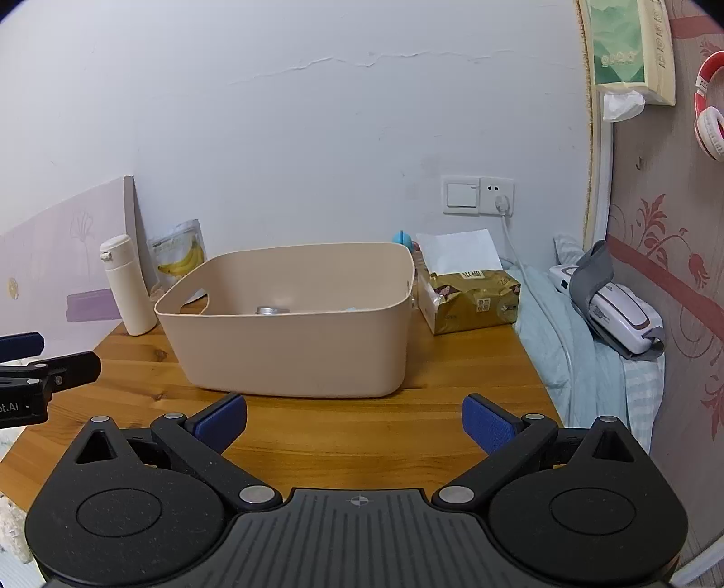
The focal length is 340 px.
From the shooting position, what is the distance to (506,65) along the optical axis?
1.760 ft

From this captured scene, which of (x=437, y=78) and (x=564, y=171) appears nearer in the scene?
(x=437, y=78)

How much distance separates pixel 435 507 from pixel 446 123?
2.459 ft

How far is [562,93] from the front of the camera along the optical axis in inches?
21.54

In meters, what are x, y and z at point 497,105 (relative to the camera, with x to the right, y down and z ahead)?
(0.304, -0.467, 0.590)

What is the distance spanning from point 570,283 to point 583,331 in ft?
0.328

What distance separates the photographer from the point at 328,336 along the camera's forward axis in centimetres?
30.3

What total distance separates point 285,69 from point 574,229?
0.790m

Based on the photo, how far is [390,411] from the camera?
0.343m

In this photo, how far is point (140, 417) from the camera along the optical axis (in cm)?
34.4

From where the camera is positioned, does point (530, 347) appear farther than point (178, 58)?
No

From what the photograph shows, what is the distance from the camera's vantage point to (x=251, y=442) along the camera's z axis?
0.316 meters

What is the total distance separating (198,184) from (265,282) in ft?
1.405

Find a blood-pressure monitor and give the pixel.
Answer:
(620,312)

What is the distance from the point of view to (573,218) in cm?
70.0

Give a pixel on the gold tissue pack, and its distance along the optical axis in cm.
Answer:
(471, 296), 43.3 cm

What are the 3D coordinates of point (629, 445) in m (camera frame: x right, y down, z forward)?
(0.072, 0.034, 0.064)

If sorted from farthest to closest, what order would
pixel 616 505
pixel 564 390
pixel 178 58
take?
pixel 178 58
pixel 564 390
pixel 616 505

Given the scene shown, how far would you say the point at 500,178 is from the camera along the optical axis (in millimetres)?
674
